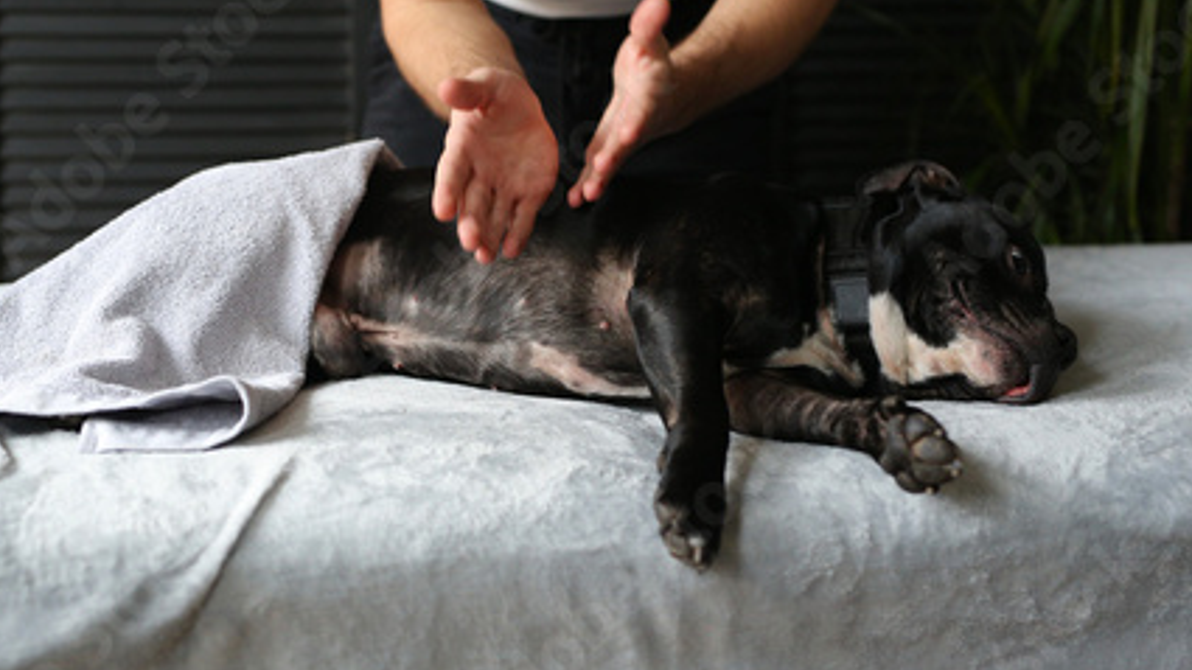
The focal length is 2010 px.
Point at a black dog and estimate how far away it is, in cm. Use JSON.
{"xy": [716, 315], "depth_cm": 166.4}
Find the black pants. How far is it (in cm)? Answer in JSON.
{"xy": [584, 93], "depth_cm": 219.4}
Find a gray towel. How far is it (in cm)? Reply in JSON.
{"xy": [155, 315], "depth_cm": 172.7}
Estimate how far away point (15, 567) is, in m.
1.407
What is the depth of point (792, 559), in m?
1.470
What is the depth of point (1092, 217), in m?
2.726
